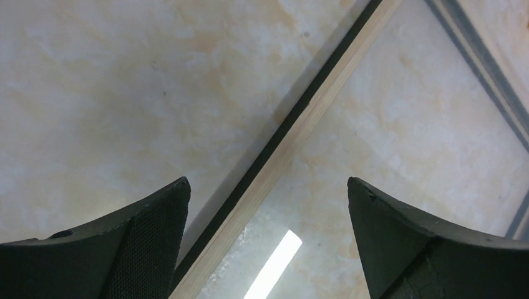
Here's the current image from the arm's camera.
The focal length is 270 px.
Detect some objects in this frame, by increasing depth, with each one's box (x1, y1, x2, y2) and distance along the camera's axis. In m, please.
1. long wooden strip: [170, 0, 402, 299]; 0.176 m
2. long wooden strip: [426, 0, 529, 239]; 0.248 m

